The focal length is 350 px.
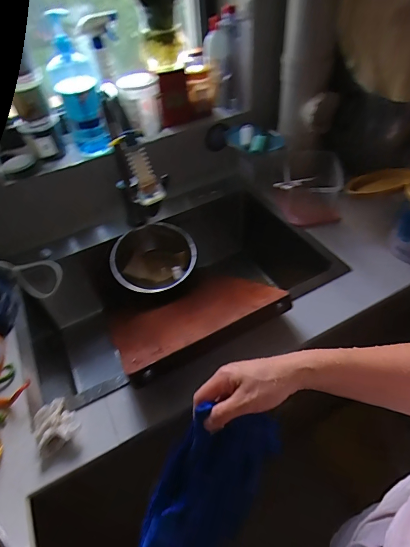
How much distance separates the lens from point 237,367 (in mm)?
383

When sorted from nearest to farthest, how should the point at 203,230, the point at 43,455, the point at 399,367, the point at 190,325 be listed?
1. the point at 399,367
2. the point at 43,455
3. the point at 190,325
4. the point at 203,230

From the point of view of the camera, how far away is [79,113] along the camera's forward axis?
767 millimetres

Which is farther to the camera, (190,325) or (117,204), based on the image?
(117,204)

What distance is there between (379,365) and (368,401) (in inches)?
1.94

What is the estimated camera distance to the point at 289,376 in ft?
1.176

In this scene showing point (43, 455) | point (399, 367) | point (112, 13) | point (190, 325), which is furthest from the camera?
point (112, 13)

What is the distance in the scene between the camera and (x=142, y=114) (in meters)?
0.824

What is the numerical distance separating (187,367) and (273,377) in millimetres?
231

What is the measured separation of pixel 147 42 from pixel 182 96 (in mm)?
139

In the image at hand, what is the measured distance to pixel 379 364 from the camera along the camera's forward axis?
0.348 meters

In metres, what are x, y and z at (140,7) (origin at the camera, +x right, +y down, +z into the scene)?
(-0.135, -0.558, 0.725)

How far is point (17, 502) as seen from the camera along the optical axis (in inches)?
19.55

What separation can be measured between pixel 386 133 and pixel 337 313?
0.548 meters

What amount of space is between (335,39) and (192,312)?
1.888 ft

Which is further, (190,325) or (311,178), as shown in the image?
(311,178)

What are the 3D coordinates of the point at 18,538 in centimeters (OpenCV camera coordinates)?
(-25.6, 36.4, 47.4)

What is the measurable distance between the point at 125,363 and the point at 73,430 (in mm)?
116

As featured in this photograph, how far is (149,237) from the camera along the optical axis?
853mm

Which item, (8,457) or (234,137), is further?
(234,137)

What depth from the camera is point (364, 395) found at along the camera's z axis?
1.194 feet

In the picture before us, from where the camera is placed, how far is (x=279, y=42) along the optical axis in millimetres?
796

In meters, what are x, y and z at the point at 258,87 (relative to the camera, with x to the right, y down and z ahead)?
(0.137, -0.472, 0.877)
